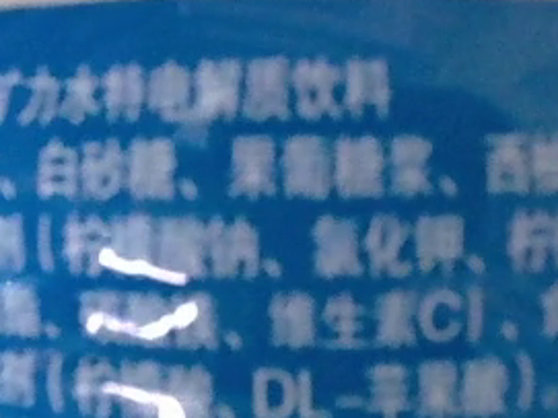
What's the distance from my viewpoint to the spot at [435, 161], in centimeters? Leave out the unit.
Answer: 4.8
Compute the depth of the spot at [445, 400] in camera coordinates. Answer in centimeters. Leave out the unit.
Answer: 4.8
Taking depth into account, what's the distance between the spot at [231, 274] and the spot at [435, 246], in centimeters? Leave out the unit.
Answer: 1.2
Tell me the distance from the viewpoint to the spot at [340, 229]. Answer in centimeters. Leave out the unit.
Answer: 4.8
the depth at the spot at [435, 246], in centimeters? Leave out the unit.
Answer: 4.8
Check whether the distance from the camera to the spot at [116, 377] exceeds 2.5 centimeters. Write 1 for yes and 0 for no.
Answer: 1
